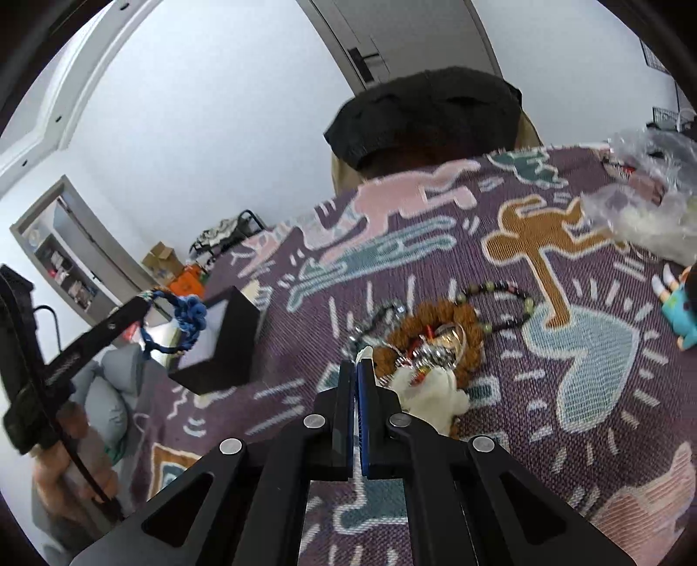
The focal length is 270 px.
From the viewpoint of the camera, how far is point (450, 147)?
0.49 meters

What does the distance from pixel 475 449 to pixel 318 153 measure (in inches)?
69.08

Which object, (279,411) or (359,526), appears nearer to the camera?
(359,526)

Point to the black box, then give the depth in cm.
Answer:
(227, 344), 27.9 cm

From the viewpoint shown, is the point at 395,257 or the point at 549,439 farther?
the point at 395,257

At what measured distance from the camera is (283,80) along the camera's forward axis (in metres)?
1.13

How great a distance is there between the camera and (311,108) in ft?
4.18

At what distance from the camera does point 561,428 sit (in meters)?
0.13

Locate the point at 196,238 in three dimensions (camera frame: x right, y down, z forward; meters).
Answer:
(-1.369, -0.537, 2.018)

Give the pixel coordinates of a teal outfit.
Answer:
(680, 305)

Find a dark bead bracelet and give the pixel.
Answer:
(497,301)

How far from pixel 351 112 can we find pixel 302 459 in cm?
69.1

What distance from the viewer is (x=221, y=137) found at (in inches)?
54.41

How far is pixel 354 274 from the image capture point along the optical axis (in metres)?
0.33

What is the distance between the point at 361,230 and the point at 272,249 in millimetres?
190

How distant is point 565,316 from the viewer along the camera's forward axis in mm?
172

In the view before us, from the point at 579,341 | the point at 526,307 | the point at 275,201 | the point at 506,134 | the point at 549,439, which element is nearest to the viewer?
the point at 549,439

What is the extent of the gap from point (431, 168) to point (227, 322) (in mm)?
369

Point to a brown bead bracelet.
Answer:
[440,335]

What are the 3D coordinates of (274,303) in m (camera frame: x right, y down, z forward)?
(-0.110, 0.006, 0.367)

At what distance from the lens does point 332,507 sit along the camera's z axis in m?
0.16

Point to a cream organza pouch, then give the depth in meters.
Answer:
[431, 399], 0.157 meters

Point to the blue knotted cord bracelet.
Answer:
(190, 315)
